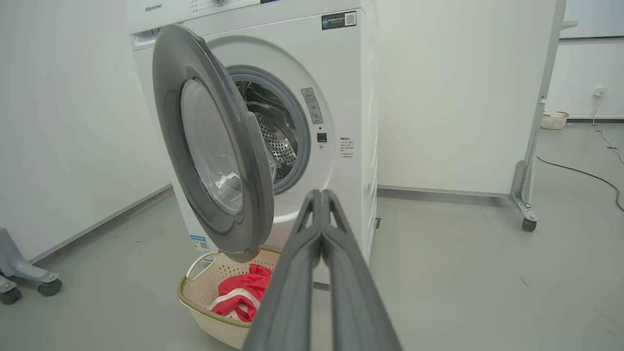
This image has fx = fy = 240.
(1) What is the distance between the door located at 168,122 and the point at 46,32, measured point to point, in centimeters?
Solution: 76.1 cm or so.
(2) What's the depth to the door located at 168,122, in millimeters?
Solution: About 559 mm from the camera.
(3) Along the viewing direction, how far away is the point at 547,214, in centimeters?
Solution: It's roughly 87.9 cm from the lens.
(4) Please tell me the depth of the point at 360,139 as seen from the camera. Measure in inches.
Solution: 18.1 in.
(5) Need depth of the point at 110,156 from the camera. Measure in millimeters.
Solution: About 1058 mm.
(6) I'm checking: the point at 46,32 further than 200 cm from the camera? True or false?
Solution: False.
